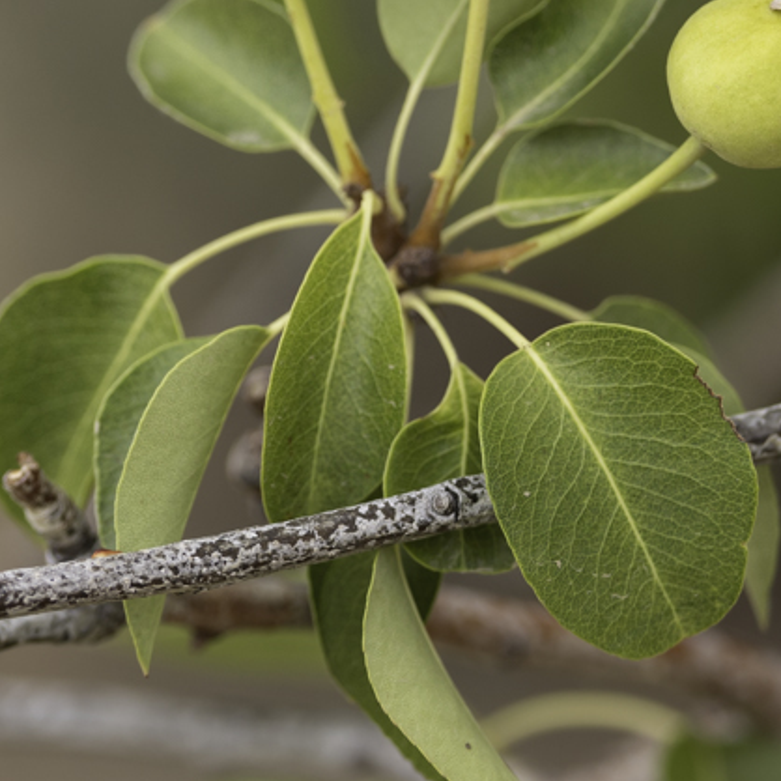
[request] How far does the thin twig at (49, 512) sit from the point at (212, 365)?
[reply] About 21 millimetres
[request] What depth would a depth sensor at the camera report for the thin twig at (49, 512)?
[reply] About 154 millimetres
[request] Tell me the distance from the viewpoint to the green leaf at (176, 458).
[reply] About 146 millimetres
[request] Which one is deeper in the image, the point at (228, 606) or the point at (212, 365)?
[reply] The point at (228, 606)
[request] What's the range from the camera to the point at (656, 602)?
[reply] About 145 millimetres
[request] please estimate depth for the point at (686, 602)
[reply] About 145 millimetres
